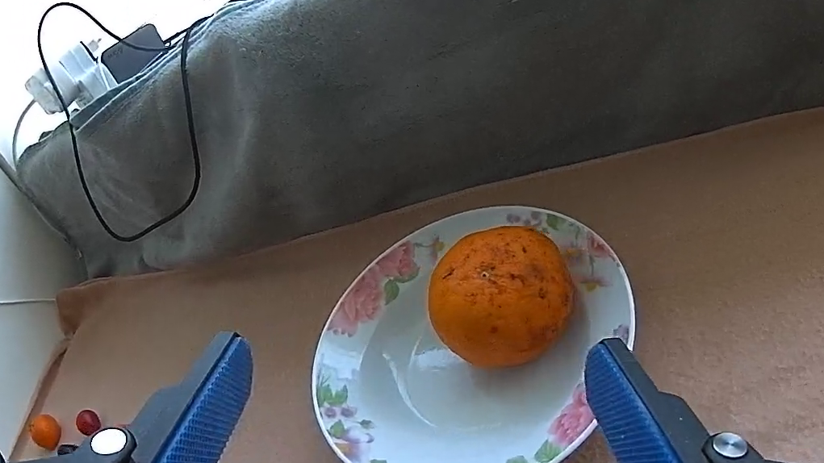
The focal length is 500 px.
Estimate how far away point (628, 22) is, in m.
0.247
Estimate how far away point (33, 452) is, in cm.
37.2
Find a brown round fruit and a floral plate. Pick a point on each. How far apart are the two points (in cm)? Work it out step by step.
Brown round fruit: pixel (503, 287), depth ≈ 22.7 cm
Floral plate: pixel (432, 426), depth ≈ 24.3 cm
Gap across the image ≈ 8.3 cm
Depth gap = 24.3 - 22.7 = 1.6 cm
Distance = sqrt(gap across the image^2 + depth gap^2) = sqrt(8.3^2 + 1.6^2) = 8.5 cm
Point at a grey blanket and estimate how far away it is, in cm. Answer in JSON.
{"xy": [637, 3], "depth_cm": 23.7}
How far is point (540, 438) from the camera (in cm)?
20.0
